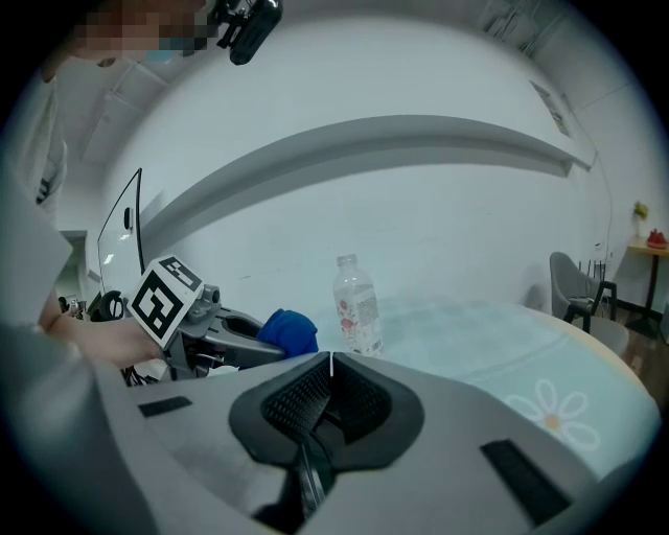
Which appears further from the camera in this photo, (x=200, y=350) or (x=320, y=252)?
(x=320, y=252)

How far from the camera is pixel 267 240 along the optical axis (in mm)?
705

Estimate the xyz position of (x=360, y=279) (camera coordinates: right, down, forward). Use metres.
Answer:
(0.049, 0.015, 0.298)

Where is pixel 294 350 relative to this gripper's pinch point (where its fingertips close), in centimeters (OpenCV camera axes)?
(-4.4, 4.8, 8.0)

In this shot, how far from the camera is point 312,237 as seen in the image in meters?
0.685

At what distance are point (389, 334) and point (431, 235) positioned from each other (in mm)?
498

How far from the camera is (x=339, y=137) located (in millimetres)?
544

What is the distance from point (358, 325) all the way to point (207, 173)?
33.73 inches

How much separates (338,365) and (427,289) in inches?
28.18

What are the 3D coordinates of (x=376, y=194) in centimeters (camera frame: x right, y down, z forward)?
(18.4, -33.4, 63.5)

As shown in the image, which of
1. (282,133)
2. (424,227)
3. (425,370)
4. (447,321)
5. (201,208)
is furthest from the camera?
(201,208)

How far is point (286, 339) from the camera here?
0.186 m

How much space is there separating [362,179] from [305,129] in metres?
0.310

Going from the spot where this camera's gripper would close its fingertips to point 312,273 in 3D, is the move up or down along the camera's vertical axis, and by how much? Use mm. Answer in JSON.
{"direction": "up", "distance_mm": 45}

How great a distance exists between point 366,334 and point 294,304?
0.509 metres

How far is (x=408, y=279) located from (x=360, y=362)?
66.0cm

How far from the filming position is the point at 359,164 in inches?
24.47

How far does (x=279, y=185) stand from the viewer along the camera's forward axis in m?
0.661

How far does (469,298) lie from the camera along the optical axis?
65.3 centimetres

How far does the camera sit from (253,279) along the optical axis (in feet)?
2.417

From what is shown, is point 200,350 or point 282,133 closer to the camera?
point 200,350

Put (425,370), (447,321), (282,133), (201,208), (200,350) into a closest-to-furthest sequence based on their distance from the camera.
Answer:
(200,350), (425,370), (447,321), (282,133), (201,208)

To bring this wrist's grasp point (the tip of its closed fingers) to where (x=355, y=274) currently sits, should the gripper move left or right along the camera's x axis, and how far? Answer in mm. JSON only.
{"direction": "right", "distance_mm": 48}

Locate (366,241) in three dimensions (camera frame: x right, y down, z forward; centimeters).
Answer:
(13.8, -12.8, 66.7)

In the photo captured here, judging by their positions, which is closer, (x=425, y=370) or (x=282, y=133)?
(x=425, y=370)

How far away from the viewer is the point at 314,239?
686mm

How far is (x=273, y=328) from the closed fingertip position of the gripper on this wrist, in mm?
108
